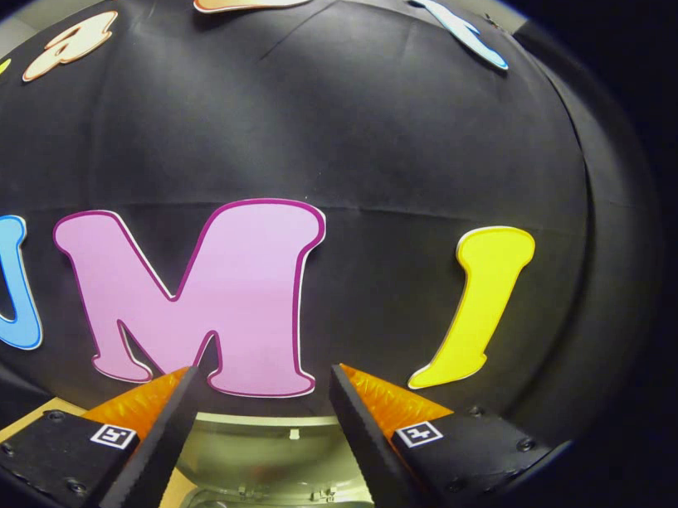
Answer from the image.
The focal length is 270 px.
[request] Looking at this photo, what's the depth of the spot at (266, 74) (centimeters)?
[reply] 21.9 centimeters
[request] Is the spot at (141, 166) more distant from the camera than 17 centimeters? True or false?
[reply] True
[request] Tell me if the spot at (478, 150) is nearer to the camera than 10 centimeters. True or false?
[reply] False
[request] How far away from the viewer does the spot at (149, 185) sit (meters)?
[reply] 0.219 meters
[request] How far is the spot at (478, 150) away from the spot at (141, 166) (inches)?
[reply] 15.6 inches
